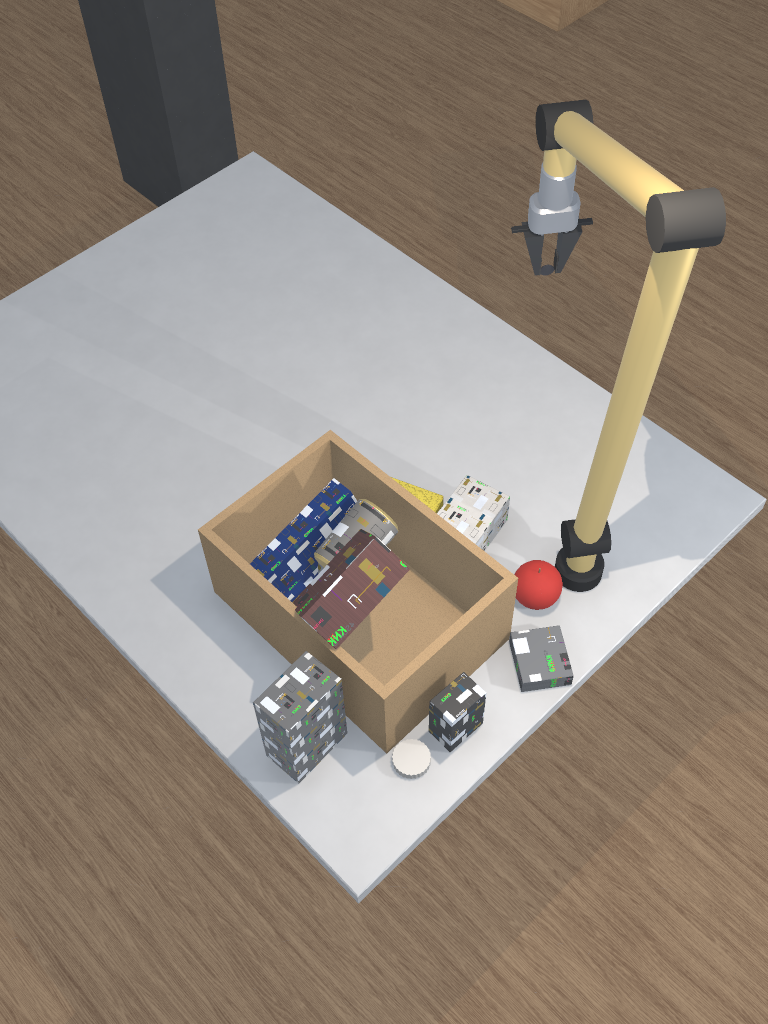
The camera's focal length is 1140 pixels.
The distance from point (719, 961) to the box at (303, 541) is one hundred thirty-two centimetres.
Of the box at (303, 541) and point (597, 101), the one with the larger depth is point (597, 101).
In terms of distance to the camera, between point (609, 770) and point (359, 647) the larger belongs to point (609, 770).
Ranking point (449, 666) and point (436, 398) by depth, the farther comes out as point (436, 398).
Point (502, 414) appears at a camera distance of one hundred ninety-six centimetres.
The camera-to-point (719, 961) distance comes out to two hundred twenty-six centimetres.
